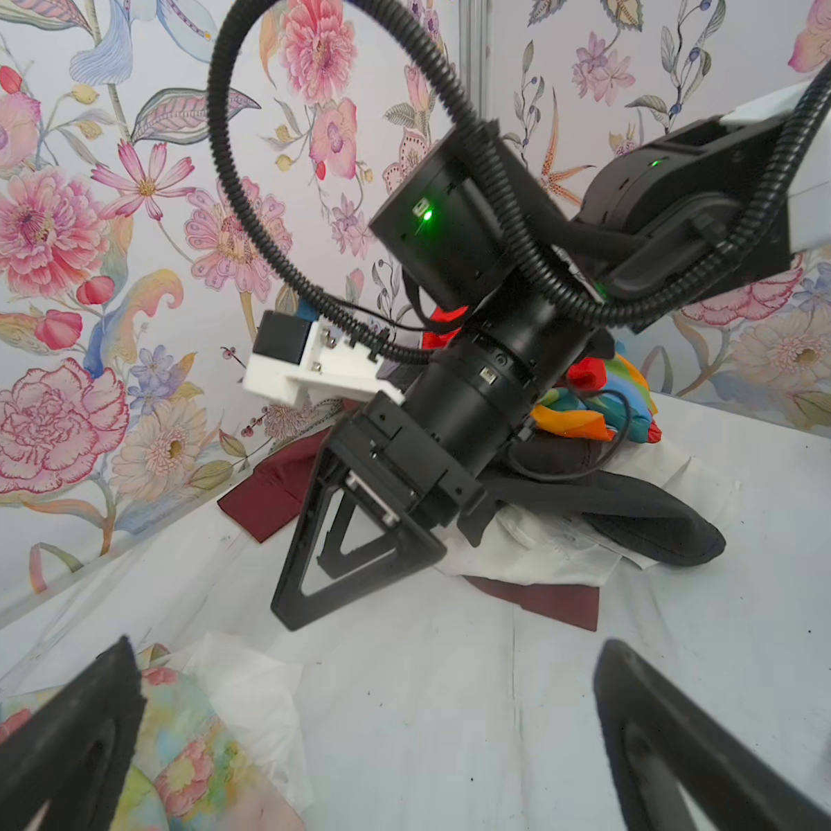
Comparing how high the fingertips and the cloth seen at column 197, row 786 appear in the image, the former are higher.
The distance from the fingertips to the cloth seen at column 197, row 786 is 13.2 inches.
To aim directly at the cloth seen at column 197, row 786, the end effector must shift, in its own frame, down.
